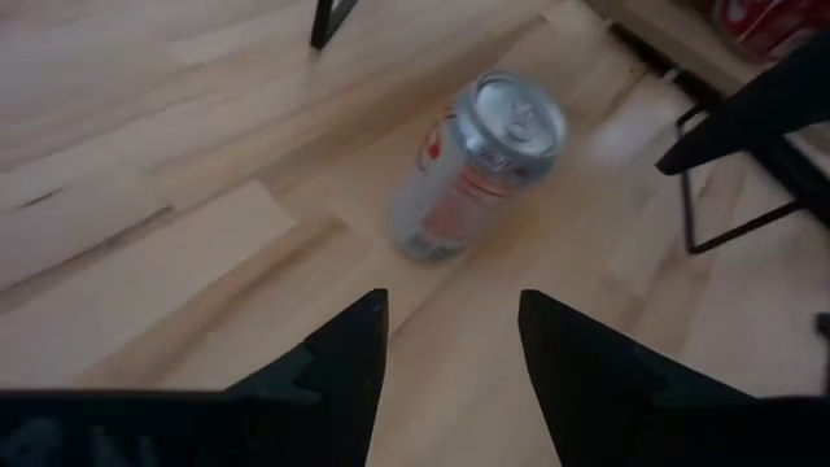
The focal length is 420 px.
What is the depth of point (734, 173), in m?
0.521
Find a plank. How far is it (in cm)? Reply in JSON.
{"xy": [68, 328], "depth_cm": 20.2}
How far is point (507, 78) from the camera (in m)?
0.214
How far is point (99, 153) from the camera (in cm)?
24.3
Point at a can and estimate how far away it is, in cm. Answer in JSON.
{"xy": [494, 143], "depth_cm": 19.8}
